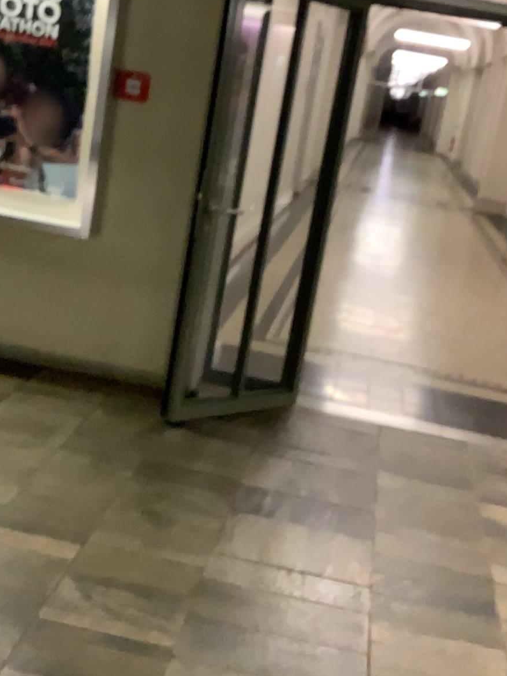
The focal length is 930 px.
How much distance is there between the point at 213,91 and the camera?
431cm

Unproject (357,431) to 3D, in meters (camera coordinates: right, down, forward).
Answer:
(0.52, 0.47, 4.74)

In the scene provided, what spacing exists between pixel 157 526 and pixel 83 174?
1.87 metres

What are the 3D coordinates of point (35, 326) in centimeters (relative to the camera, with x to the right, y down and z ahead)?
(-112, -6, 488)

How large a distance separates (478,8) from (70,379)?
2722mm

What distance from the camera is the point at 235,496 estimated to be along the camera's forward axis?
3.86 m

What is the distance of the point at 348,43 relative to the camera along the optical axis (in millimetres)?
4650

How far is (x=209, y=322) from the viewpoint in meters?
4.42

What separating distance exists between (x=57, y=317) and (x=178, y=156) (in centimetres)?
105

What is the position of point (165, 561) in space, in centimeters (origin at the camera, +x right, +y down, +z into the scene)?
(-30, 76, 328)

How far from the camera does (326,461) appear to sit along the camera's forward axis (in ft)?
14.2

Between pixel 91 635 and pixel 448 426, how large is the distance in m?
2.63

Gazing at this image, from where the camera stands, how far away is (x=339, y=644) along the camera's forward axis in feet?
9.77

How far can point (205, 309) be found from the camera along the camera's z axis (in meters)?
4.36

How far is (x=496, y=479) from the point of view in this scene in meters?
4.42

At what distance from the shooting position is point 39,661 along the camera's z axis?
267 cm
